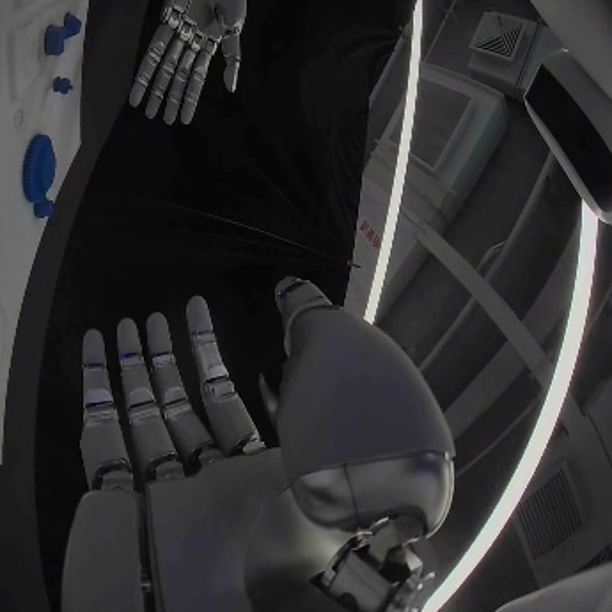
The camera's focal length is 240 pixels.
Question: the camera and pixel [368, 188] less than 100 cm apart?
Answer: no

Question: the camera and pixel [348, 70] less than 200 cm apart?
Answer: yes

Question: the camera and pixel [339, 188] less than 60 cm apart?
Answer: no

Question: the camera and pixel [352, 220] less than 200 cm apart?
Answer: yes

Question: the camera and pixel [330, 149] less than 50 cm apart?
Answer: no

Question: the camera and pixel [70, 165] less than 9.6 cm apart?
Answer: no

